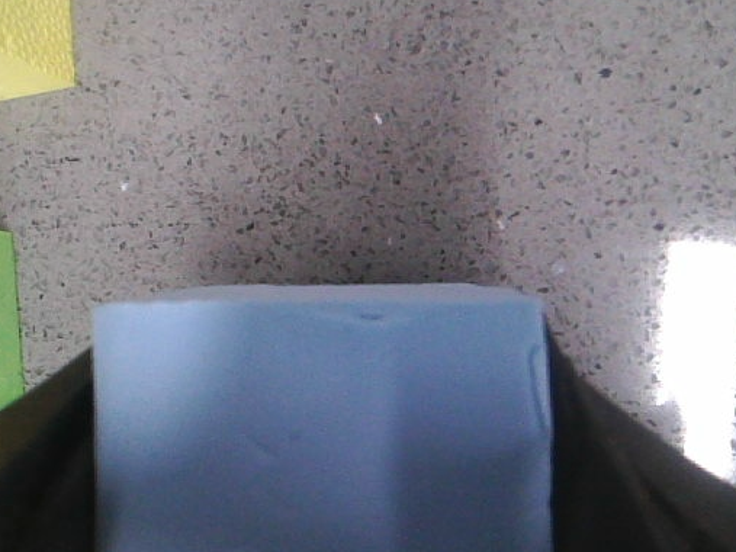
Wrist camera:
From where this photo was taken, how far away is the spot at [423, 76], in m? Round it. 0.22 meters
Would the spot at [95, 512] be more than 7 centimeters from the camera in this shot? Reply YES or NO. YES
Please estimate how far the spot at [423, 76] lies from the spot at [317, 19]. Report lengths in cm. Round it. 4 centimeters
